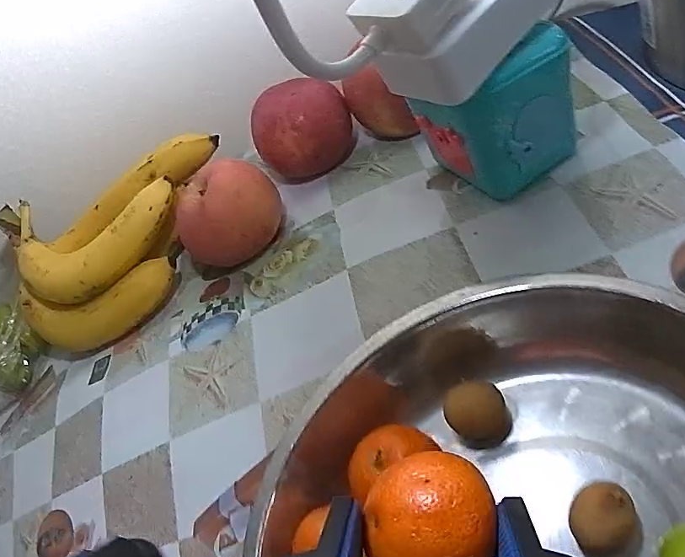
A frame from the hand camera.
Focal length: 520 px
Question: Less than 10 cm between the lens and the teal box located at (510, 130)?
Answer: no

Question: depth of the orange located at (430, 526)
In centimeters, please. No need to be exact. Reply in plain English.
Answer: Relative to the camera, the orange located at (430, 526) sits at a depth of 10 cm.

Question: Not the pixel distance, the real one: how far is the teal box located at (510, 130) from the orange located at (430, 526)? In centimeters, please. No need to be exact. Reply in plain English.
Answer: Going straight from the teal box located at (510, 130) to the orange located at (430, 526) covers 21 cm.

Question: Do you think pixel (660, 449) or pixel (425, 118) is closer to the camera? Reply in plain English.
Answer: Comparing how far pixel (660, 449) and pixel (425, 118) are from the camera, the nearer is pixel (660, 449).

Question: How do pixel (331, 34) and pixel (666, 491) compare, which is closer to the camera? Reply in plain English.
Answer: Of pixel (331, 34) and pixel (666, 491), nearest the camera position is pixel (666, 491).

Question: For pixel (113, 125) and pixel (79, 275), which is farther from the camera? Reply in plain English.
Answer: Between pixel (113, 125) and pixel (79, 275), the object deeper in the scene is pixel (113, 125).

